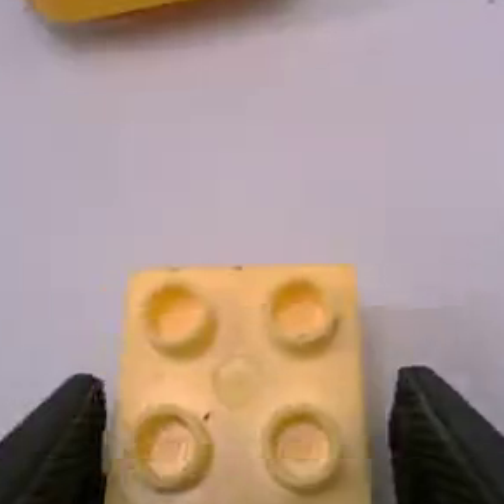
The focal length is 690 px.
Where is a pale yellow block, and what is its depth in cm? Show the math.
Pixel: (239, 452)
Endpoints: (112, 417), (363, 417)
Size in the image = 363 - 112 = 251 px
Physical size ≈ 3.2 cm
Distance = focal length * physical size / size in the image = 690 * 3.2 / 251 = 8.8 cm
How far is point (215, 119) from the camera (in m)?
0.132
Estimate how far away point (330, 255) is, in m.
0.115
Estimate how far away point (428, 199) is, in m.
0.118
